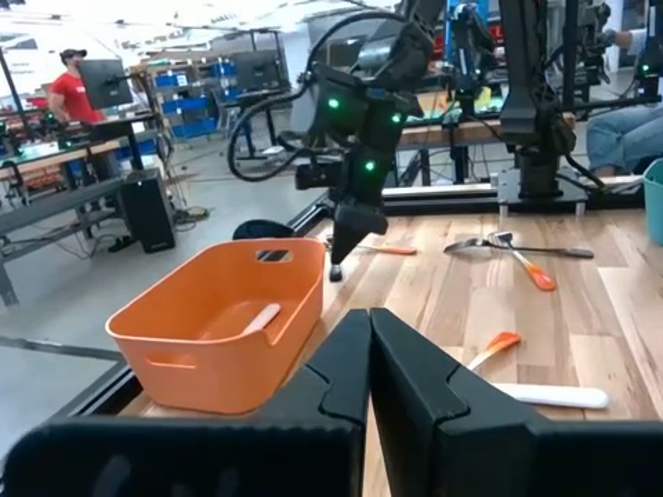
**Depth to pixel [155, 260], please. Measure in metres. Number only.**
3.33

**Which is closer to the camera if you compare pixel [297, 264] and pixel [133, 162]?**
pixel [297, 264]

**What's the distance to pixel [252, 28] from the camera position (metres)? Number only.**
4.75

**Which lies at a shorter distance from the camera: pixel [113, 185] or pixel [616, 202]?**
pixel [616, 202]

